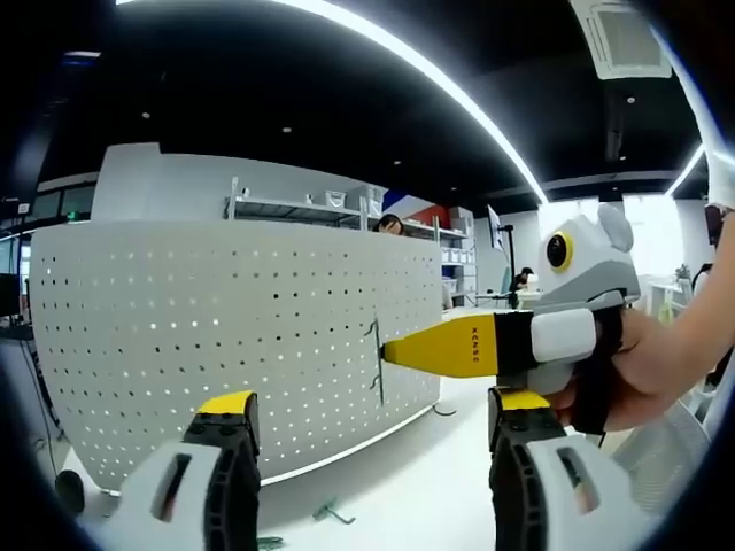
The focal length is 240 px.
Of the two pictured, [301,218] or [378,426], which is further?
[301,218]

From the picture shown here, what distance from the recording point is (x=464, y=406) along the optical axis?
468 millimetres

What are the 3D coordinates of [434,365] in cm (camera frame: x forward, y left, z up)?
(9.4, -2.6, -3.5)

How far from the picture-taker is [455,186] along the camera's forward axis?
13.099 ft

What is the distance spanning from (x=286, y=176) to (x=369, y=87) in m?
1.52

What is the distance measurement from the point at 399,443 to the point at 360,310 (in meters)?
0.26

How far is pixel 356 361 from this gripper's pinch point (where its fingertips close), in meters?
0.24

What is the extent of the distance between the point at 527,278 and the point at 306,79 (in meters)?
4.07

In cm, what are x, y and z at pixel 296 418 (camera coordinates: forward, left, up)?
(28.4, 10.2, -19.0)

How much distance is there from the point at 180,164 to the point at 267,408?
9.640ft

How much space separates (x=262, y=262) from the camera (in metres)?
0.27

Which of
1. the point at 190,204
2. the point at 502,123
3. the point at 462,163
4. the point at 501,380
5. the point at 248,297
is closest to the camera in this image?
the point at 501,380

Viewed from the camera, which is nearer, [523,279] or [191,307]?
[191,307]

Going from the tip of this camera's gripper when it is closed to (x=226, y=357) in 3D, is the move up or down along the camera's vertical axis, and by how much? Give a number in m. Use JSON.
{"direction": "down", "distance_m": 0.038}

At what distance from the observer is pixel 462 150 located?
9.494 feet

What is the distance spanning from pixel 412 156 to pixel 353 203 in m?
1.13

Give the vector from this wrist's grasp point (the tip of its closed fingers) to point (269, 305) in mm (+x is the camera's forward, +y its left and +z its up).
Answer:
(146, 118, 20)

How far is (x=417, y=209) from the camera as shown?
14.425ft

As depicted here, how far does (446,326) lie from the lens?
0.310 ft

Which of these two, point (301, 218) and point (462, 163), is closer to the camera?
point (301, 218)

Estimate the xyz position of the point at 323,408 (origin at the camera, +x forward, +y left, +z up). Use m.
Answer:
(0.312, 0.069, -0.185)

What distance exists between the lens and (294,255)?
0.29m

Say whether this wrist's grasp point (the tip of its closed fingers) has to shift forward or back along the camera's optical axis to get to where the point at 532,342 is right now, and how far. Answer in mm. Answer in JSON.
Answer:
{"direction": "back", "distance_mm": 41}

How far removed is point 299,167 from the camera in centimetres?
286.9

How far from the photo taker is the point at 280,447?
0.864ft

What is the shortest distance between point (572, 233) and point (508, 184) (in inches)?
191.05

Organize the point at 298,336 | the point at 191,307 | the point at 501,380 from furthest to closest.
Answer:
the point at 298,336 → the point at 191,307 → the point at 501,380
